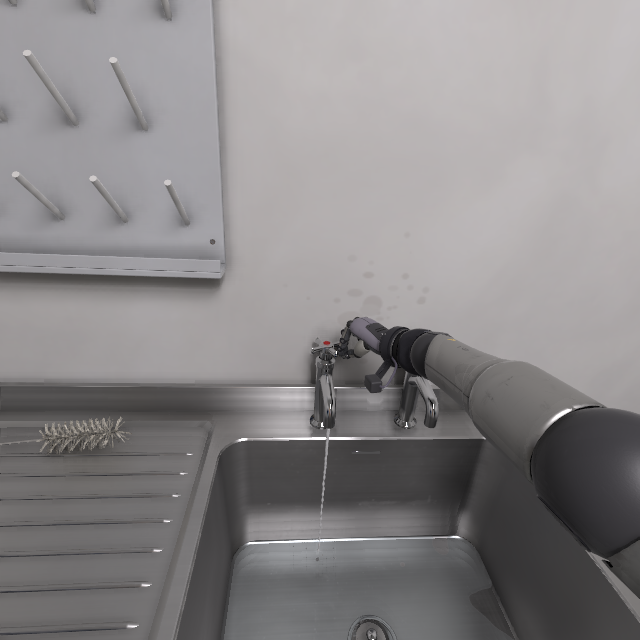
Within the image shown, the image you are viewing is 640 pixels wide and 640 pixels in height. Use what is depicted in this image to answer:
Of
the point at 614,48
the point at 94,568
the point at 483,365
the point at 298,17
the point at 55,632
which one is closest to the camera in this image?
the point at 483,365

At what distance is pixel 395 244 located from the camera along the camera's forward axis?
672mm

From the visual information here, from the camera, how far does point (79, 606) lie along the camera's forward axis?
17.43 inches

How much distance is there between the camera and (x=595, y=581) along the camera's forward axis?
523mm

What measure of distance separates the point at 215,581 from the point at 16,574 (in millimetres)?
284

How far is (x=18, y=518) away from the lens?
540mm

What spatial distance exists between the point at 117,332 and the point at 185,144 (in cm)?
37.3

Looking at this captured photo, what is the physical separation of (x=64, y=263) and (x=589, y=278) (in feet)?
3.139

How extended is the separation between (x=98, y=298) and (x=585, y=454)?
0.737m

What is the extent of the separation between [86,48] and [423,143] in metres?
0.515

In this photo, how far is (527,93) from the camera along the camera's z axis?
0.586 metres

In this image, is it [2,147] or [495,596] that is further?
[495,596]

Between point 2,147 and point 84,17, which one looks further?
point 2,147

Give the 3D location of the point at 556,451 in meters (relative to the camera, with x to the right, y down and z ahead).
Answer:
(0.147, 0.082, 0.227)

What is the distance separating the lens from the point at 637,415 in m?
0.224

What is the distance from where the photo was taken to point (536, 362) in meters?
0.804

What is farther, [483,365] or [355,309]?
[355,309]

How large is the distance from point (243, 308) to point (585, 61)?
0.693 metres

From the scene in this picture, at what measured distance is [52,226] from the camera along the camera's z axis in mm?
606

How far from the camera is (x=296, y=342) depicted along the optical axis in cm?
74.1

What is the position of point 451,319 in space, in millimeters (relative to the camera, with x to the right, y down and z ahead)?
(268, -1, 745)

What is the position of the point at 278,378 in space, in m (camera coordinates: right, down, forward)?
(-0.088, 0.124, 0.774)

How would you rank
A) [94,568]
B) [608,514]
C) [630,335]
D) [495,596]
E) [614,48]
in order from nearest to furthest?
[608,514]
[94,568]
[614,48]
[495,596]
[630,335]
